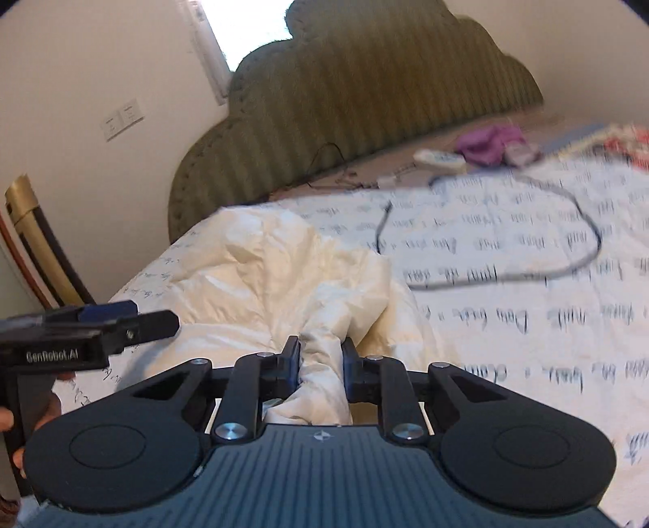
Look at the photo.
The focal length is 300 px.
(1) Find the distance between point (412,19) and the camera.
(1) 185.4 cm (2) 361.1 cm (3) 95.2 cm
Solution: 3
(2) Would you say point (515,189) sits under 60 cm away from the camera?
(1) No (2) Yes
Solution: 2
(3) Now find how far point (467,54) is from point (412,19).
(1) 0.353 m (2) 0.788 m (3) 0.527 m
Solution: 1
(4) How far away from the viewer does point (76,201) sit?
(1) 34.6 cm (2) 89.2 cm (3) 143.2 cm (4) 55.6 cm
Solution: 2
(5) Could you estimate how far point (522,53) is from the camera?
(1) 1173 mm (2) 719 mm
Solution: 1
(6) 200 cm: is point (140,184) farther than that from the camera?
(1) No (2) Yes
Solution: 1
